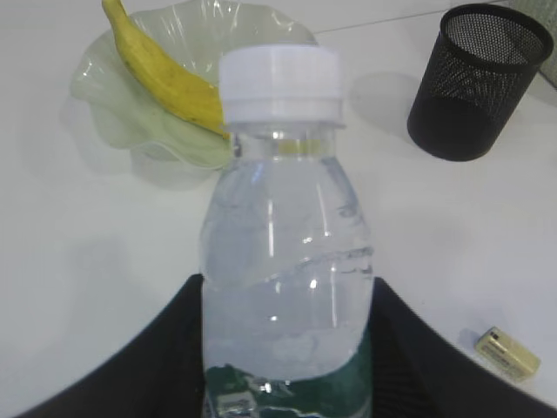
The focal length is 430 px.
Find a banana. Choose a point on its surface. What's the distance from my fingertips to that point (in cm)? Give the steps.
Where the fingertips would meet: pixel (286, 308), depth ≈ 12.0 cm
Banana: pixel (180, 91), depth ≈ 38.1 cm
Ahead = object depth - fingertip depth = 38.1 - 12.0 = 26.1 cm
Right of the fingertips ≈ -9.0 cm
Down from the fingertips ≈ -12.4 cm
Straight-line distance = sqrt(ahead^2 + right^2 + down^2) = sqrt(26.1^2 + (-9.0)^2 + (-12.4)^2) = 30.3 cm
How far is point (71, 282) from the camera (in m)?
0.306
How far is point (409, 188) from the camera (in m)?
0.362
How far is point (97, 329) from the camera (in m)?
0.287
